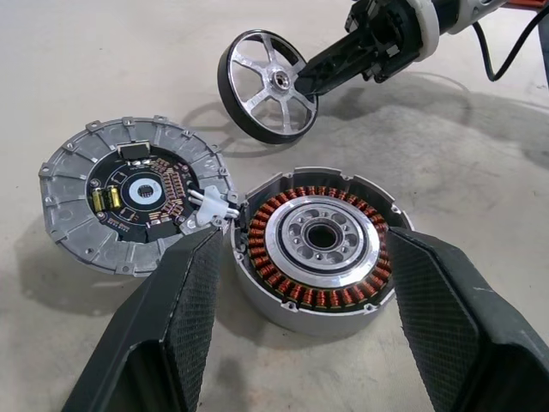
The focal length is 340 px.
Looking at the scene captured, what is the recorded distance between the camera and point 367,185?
179 mm

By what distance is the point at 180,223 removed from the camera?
15.3 cm

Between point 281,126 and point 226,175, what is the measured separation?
86 millimetres

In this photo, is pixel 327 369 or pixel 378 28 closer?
pixel 327 369

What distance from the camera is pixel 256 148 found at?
0.236m

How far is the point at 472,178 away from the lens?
22.6 cm

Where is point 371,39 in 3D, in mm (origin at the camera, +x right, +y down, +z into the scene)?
(70, -123, 243)

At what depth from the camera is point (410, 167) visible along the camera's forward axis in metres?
0.230

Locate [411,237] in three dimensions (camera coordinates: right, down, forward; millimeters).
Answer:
(36, 8, 90)

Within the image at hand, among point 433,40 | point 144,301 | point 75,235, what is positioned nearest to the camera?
point 144,301

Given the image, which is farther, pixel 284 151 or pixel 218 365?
pixel 284 151

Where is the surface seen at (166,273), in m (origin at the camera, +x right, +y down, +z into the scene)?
(-0.024, 0.014, 0.073)

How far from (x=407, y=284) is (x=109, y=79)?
0.295 metres

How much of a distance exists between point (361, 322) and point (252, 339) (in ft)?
0.158

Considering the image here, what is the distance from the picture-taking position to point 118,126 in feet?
0.542

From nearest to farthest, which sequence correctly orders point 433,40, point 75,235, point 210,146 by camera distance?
point 75,235
point 210,146
point 433,40

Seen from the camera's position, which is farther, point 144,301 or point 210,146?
point 210,146

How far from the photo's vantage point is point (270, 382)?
139mm

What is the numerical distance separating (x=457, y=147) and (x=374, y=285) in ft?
0.511

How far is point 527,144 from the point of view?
0.823 ft

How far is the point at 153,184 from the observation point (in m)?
0.159

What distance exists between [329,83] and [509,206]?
14.7cm
